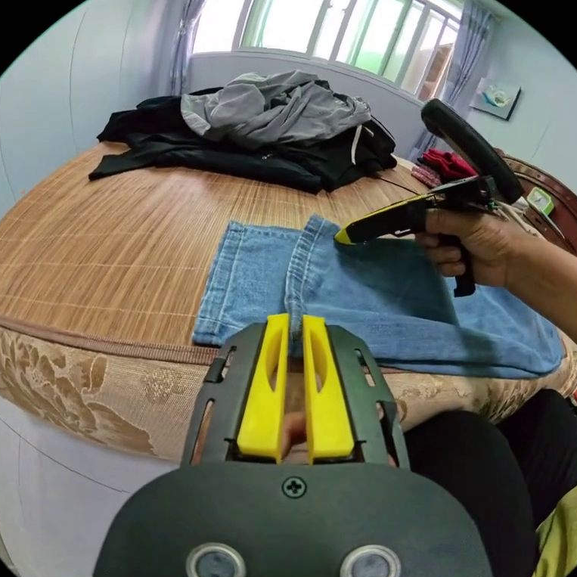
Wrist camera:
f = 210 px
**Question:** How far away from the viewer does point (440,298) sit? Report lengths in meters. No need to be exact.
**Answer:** 0.32m.

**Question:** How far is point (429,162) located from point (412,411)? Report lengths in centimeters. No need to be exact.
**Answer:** 158cm.

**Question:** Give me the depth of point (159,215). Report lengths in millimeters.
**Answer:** 389mm.

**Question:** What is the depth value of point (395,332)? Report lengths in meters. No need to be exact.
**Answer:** 0.26m.

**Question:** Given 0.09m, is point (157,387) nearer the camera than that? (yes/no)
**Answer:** No.

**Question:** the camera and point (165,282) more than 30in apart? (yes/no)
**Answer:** No.

